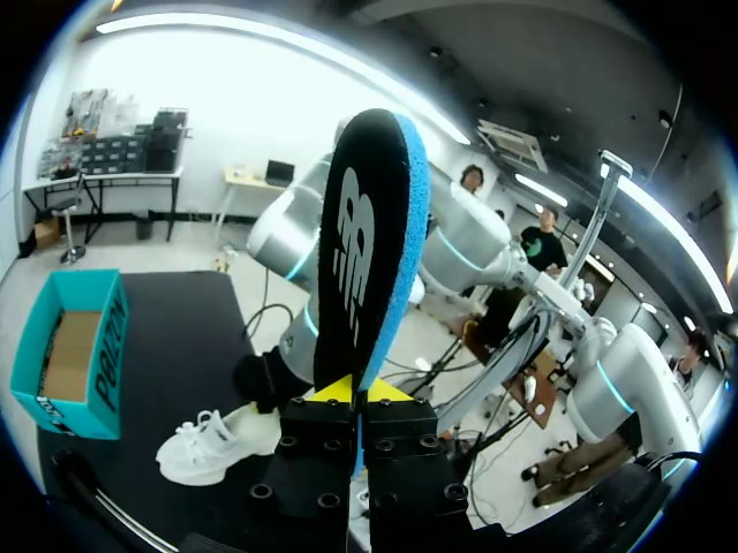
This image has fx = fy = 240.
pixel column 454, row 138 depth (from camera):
3619 millimeters
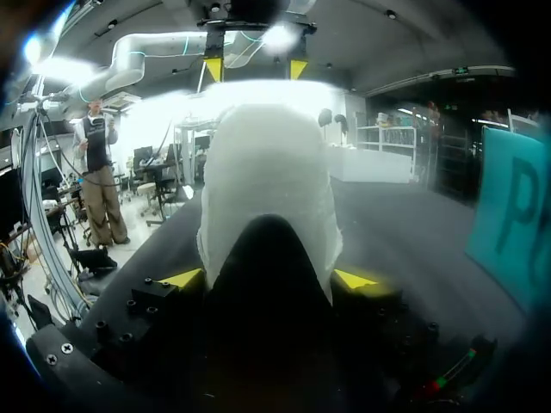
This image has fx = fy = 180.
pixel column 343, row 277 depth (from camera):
93 millimeters
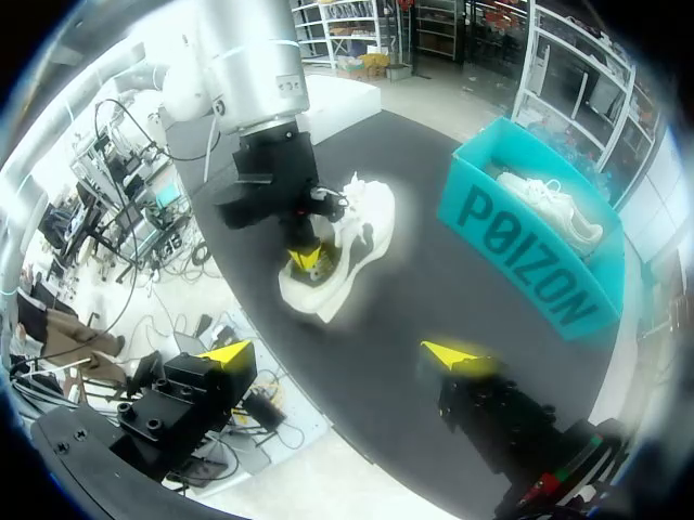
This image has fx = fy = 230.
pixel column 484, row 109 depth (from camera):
2018 millimeters
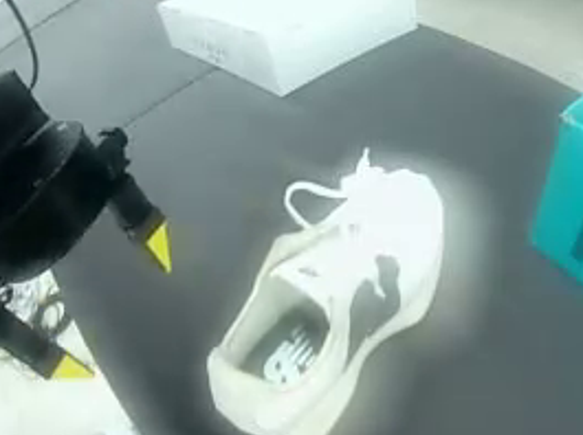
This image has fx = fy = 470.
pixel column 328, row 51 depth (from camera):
670 millimeters
